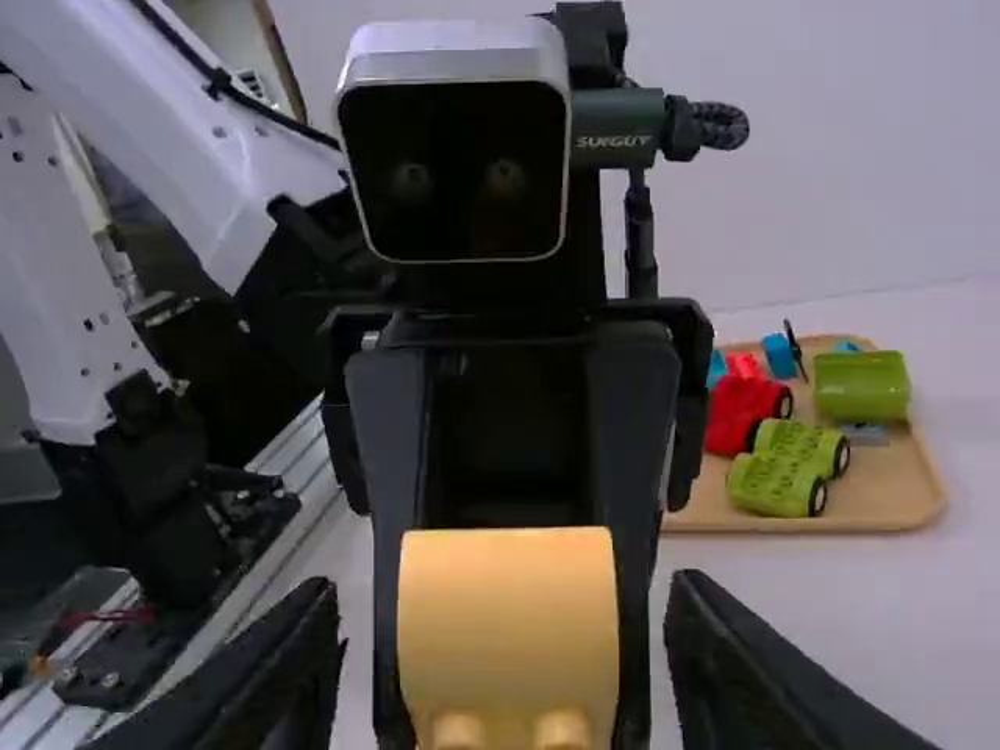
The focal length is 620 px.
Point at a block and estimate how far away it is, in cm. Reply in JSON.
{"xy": [508, 625], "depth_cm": 8.6}
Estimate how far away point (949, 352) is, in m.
0.546
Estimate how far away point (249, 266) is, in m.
0.246
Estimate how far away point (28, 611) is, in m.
0.498
